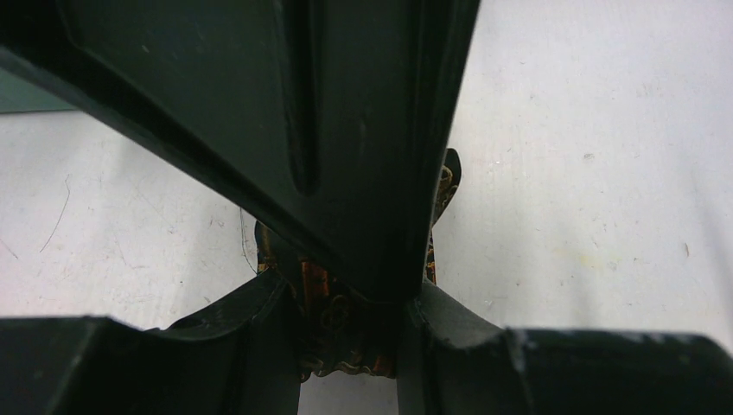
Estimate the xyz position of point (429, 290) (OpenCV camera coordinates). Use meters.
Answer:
(0.017, 0.020, 0.097)

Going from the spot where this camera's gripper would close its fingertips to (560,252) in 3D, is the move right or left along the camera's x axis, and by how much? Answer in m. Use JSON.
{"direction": "right", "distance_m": 0.093}

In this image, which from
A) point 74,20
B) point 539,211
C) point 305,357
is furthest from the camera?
point 539,211

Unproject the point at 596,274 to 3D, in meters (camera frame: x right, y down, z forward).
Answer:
(0.102, 0.027, 0.162)

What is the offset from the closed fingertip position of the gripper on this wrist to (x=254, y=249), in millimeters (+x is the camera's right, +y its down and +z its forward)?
(-47, 1, 27)

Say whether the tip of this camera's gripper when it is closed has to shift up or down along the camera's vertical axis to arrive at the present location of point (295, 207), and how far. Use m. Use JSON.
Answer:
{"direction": "up", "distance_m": 0.018}

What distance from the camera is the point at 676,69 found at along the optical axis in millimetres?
196

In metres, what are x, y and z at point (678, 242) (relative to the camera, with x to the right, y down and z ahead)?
(0.140, 0.013, 0.165)

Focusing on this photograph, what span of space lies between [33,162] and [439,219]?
0.724 ft

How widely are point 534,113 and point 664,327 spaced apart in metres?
0.112

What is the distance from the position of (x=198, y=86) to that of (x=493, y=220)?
0.147 meters

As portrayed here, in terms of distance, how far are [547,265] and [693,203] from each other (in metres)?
0.076

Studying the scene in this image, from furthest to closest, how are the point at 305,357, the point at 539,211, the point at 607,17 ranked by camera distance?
1. the point at 607,17
2. the point at 539,211
3. the point at 305,357

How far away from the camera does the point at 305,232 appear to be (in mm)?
72

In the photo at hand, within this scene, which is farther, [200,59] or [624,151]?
[624,151]

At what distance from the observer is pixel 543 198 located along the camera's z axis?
17.6 cm

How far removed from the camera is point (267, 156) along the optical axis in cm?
6.4

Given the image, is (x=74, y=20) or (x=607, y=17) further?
(x=607, y=17)

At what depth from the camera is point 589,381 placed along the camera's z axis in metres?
0.030

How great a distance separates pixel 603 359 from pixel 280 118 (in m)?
0.052

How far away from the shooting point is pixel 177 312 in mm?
168

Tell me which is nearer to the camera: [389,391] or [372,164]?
[372,164]

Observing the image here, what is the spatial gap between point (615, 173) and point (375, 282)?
0.157 meters

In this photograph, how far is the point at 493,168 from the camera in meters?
0.183

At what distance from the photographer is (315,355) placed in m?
0.116

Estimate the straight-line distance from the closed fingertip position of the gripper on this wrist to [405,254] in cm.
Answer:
7.3

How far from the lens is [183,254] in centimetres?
17.8
